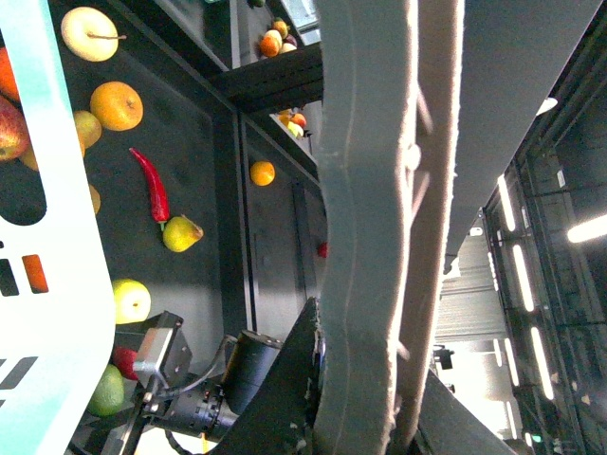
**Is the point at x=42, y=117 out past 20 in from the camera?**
Nope

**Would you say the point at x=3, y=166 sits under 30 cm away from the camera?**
Nope

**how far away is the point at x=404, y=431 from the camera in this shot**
It's about 6.3 cm away.

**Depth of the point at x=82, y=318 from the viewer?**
Somewhere near 22.6 cm.

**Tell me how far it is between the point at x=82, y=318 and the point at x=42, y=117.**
Somewhere around 11.7 cm.

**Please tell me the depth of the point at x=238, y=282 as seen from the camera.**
Approximately 93.4 cm.

